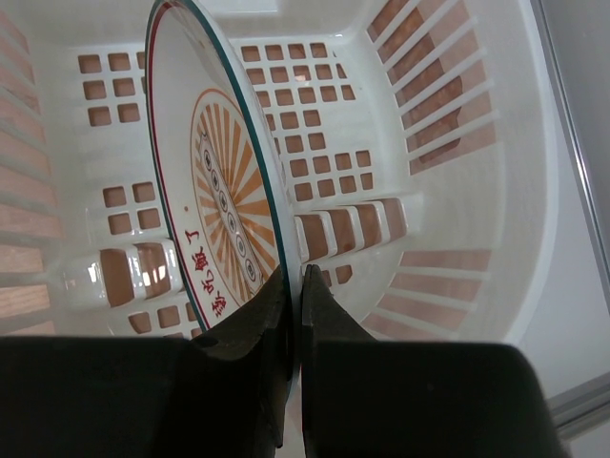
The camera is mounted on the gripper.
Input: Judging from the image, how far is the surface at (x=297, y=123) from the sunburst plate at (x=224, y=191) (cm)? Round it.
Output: My estimate is 16 cm.
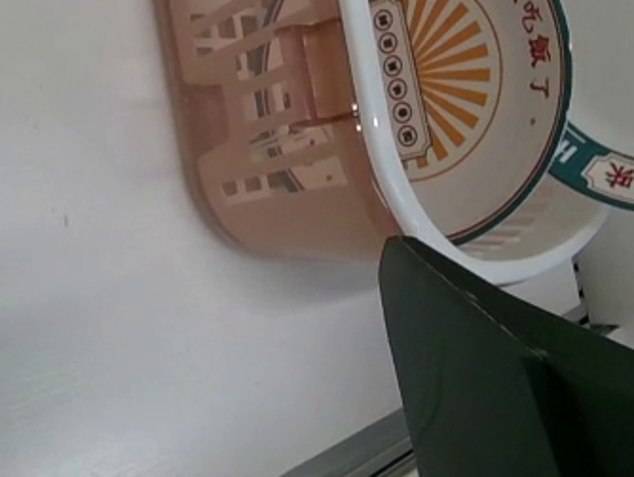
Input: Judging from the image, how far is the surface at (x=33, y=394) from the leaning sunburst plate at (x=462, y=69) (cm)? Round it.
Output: My estimate is 28 cm.
